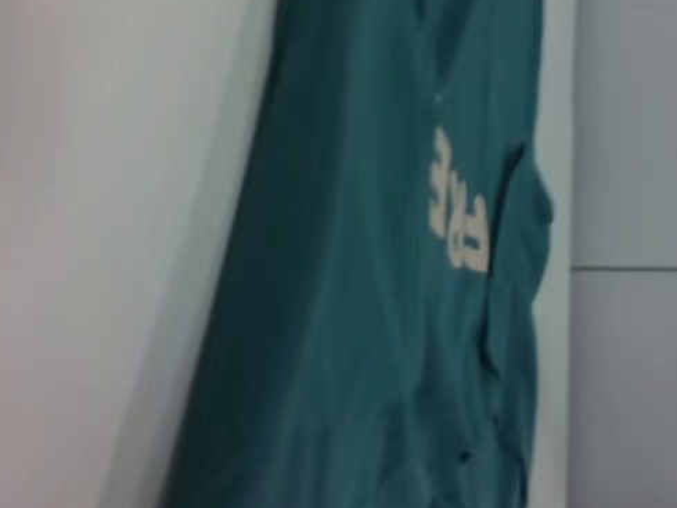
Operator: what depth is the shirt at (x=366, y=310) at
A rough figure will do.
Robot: 0.29 m
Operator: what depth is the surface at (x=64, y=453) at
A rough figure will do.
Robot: 0.16 m
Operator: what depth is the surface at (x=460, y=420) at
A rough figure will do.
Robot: 0.39 m
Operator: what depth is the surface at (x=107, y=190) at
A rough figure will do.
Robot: 0.18 m
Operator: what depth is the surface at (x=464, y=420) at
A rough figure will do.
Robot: 0.39 m
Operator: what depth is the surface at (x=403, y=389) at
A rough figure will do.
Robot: 0.33 m
